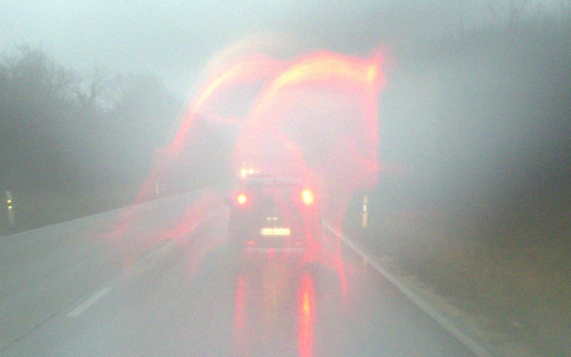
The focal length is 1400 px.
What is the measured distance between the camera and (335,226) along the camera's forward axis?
947 inches

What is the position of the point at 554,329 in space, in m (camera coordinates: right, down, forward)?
(2.58, 1.44, 13.49)

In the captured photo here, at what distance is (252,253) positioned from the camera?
24.0 meters

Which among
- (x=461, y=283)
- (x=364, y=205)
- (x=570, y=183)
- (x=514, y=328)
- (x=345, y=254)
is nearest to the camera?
(x=514, y=328)

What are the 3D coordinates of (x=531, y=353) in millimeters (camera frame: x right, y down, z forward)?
(2154, 1517, 12276)

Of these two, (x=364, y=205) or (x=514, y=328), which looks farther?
(x=364, y=205)

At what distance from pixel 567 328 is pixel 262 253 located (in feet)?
35.2

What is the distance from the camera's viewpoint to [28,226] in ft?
119

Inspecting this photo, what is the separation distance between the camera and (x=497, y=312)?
15196mm

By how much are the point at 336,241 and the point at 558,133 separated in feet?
38.6

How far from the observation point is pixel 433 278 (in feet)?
67.1

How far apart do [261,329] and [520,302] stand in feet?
29.7

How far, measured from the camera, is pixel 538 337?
13248 millimetres

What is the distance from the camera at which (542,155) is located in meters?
33.5

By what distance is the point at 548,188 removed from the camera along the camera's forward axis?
3348 centimetres

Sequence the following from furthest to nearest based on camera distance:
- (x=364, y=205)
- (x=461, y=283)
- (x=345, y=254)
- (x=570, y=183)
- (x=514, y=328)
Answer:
1. (x=364, y=205)
2. (x=570, y=183)
3. (x=345, y=254)
4. (x=461, y=283)
5. (x=514, y=328)

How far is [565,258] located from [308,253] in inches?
362

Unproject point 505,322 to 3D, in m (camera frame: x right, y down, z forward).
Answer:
(2.33, 1.52, 14.87)

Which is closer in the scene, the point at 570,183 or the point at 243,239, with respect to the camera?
the point at 243,239

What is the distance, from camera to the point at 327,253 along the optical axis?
23.8m

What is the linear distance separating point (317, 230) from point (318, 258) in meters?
0.48

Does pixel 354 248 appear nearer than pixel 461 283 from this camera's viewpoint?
No

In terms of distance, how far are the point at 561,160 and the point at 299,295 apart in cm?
1165
